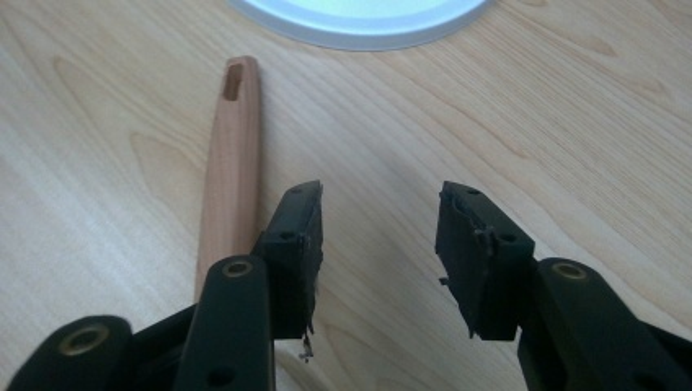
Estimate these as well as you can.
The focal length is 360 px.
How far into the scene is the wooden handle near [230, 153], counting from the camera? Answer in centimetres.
approx. 15 cm
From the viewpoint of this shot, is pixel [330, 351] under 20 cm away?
yep
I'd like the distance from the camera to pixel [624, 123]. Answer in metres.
approx. 0.19 m
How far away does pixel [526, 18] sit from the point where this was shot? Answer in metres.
approx. 0.21 m
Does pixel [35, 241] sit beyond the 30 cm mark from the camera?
nope
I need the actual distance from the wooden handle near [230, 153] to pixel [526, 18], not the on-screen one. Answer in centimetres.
approx. 19 cm
